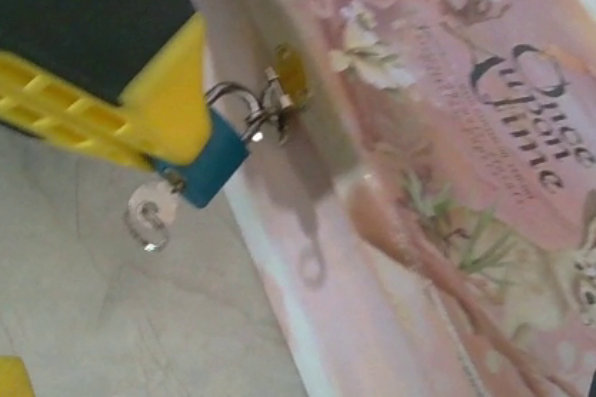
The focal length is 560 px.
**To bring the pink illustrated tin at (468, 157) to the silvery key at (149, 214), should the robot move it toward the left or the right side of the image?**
left

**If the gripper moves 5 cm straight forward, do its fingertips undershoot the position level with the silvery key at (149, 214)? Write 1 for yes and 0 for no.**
1

